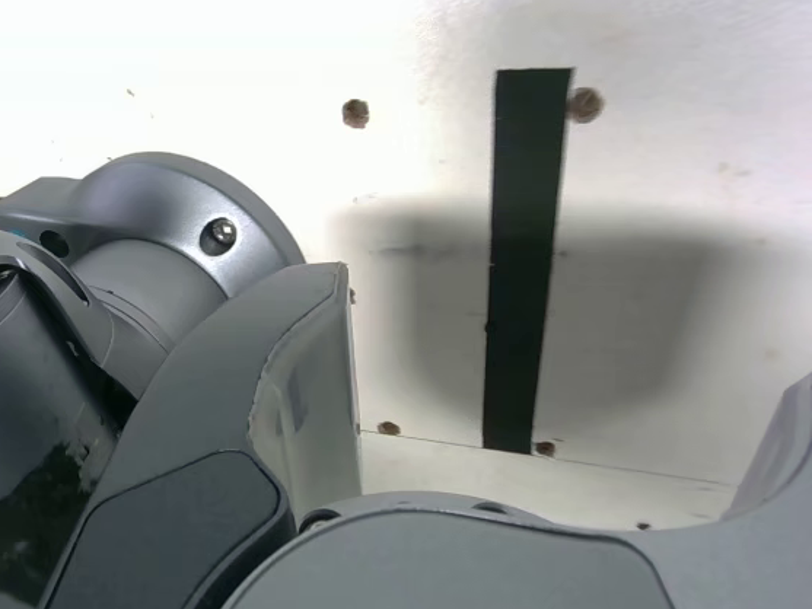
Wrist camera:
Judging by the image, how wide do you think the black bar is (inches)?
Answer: 0.8 in
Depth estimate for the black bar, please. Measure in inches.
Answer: 7.2 in
